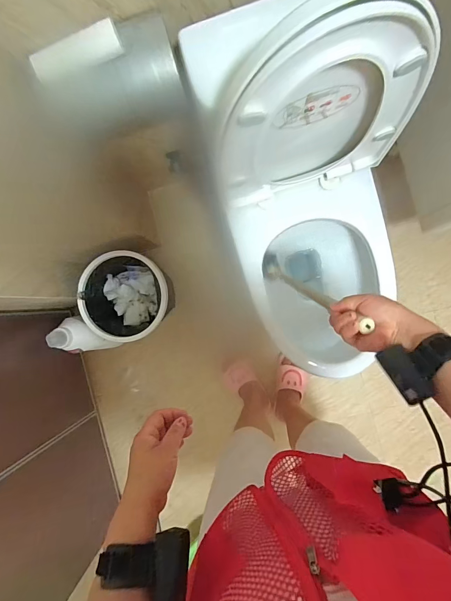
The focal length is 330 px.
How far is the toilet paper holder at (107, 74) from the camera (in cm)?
59.8
